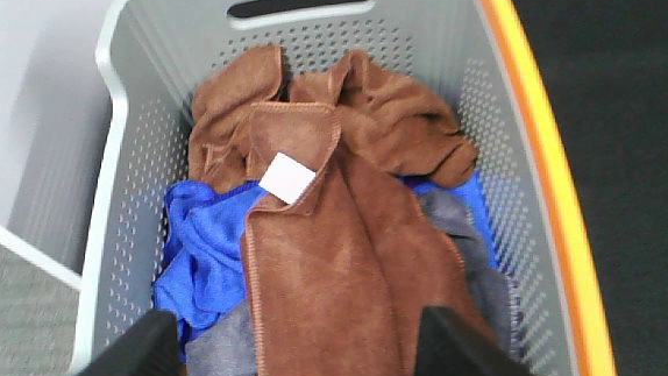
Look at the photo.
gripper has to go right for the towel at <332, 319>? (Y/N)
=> Y
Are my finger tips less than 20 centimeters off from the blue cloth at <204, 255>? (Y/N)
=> N
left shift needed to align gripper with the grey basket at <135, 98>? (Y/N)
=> Y
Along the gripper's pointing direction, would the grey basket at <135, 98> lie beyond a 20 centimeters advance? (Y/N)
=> Y
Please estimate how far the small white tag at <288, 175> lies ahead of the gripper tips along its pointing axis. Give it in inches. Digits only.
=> 10.2
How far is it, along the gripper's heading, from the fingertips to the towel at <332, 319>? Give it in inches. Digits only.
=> 8.3
